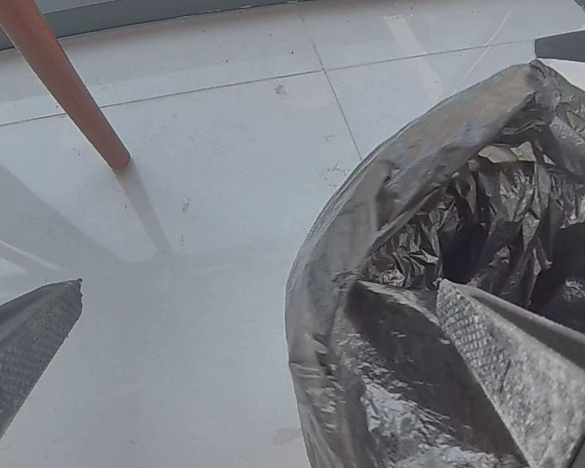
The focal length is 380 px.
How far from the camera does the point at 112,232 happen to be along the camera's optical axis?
1.272ft

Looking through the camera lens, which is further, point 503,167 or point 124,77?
point 124,77

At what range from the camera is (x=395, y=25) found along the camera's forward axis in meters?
0.522

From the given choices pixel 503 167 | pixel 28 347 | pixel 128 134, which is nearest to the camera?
pixel 28 347

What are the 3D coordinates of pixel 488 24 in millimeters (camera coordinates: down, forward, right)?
(-336, 554, 355)

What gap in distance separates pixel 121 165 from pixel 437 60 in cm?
46.7

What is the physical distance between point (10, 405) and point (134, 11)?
0.524 metres

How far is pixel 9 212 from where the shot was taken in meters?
0.371

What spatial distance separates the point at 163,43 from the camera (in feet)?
1.501

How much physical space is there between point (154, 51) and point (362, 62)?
297 millimetres

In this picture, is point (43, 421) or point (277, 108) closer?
point (43, 421)

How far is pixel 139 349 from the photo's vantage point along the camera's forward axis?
36.5 cm

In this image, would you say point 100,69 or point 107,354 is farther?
point 100,69

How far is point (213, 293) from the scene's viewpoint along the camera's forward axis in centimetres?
39.0

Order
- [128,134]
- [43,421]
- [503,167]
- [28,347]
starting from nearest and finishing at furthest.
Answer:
[28,347] < [503,167] < [43,421] < [128,134]

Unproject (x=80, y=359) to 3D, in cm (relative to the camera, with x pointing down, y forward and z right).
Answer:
(13.6, 35.3, -20.3)

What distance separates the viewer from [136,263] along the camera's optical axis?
1.262 ft

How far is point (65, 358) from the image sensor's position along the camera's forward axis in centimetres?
35.1

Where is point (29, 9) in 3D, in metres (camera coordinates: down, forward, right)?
(-0.127, 0.168, -0.163)

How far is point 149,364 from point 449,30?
62.4 centimetres

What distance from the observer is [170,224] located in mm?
400

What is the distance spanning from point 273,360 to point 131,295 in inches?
6.05

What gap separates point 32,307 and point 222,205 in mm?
340
